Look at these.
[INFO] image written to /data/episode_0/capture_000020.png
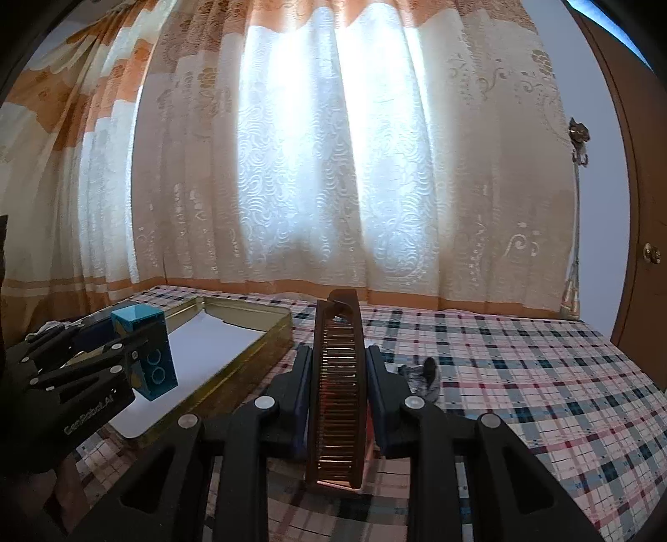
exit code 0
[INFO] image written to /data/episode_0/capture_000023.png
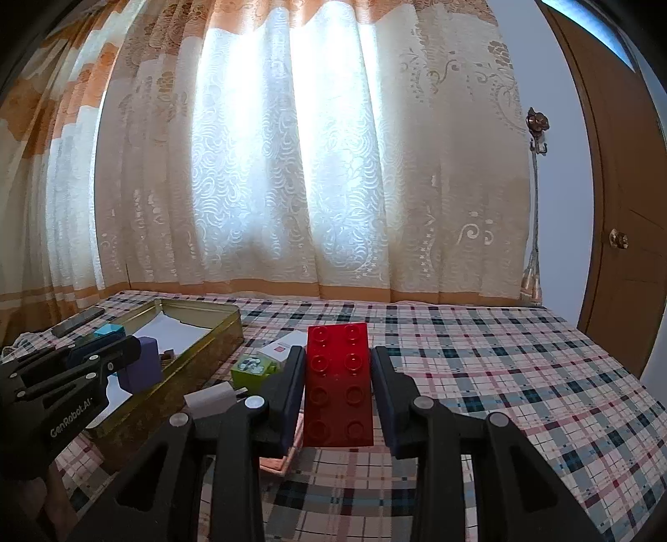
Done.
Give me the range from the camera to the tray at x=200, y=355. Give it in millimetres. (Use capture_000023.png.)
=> 256 mm.
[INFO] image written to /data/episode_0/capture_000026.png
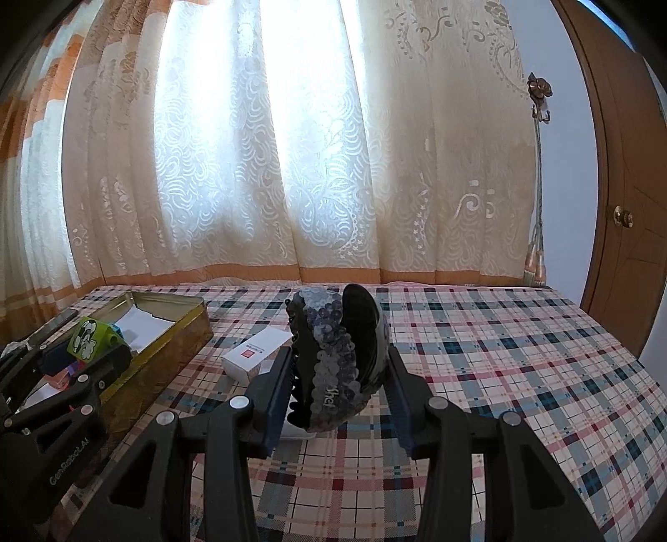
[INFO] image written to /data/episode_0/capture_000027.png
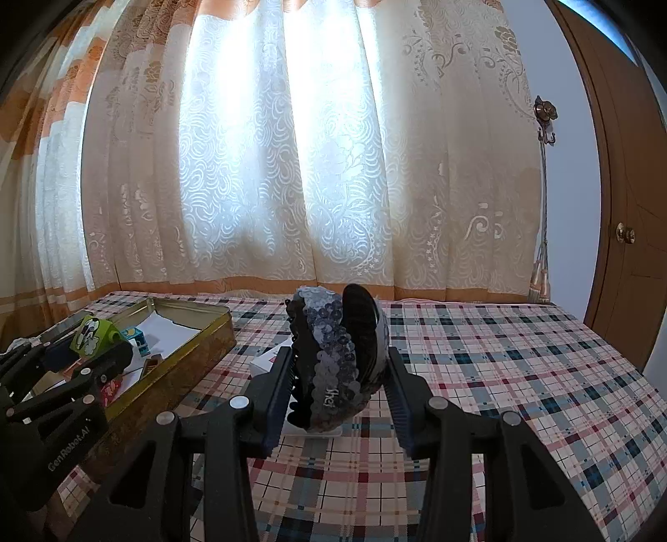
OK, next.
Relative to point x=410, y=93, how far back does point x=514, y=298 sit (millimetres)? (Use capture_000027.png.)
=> 109 mm.
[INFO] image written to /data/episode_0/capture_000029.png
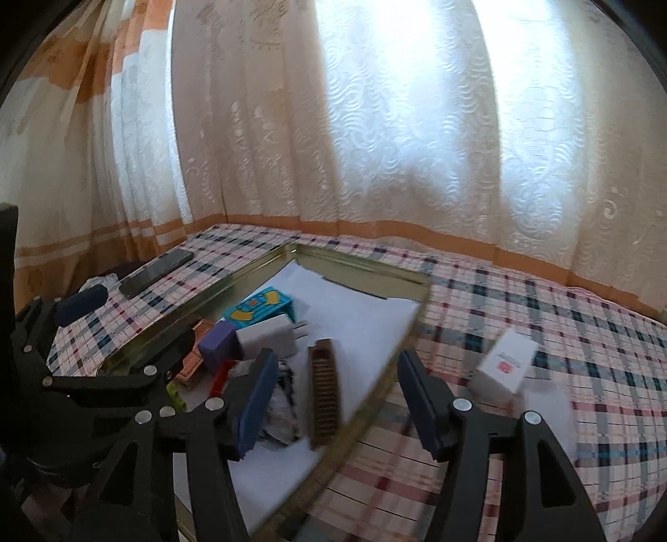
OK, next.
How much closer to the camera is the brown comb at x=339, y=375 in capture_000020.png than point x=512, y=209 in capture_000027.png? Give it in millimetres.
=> 276 mm.
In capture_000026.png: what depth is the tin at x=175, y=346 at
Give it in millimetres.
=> 237 mm.
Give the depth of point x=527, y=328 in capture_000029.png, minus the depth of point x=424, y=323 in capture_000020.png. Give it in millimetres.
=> -197 mm.
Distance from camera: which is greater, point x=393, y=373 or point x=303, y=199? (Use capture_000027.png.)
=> Point x=303, y=199.
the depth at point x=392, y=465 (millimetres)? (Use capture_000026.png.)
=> 150 mm.
